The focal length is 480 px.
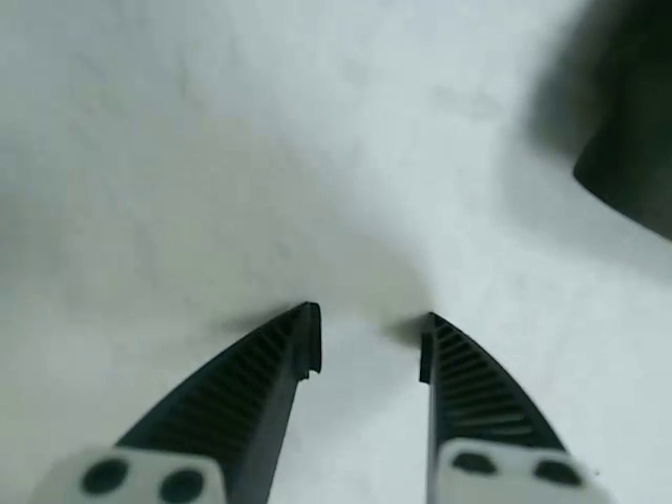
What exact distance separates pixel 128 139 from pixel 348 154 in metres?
0.05

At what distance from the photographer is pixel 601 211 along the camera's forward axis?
123 mm

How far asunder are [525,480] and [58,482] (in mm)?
70

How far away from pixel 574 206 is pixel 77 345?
0.14m

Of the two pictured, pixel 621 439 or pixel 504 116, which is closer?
pixel 504 116

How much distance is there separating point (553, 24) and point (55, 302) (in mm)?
141

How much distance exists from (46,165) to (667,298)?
16.5cm

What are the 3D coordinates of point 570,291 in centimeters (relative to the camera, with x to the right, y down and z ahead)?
(6.6, 1.3, 13.1)

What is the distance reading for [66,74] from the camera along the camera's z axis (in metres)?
0.11

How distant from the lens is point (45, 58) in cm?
10.7

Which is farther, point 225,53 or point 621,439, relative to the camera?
point 621,439

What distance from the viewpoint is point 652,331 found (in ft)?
0.44

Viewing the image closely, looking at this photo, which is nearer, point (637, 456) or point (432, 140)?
point (432, 140)

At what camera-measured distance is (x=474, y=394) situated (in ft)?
0.31

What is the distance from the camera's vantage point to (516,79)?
112mm

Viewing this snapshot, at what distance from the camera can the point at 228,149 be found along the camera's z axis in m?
0.12

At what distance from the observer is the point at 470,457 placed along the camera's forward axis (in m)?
0.08

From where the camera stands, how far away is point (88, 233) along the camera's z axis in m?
0.12

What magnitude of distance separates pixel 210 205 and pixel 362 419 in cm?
7.9

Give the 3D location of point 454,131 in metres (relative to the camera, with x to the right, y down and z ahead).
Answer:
(0.030, -0.028, 0.116)

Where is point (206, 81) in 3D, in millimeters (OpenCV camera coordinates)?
(-29, -38, 110)
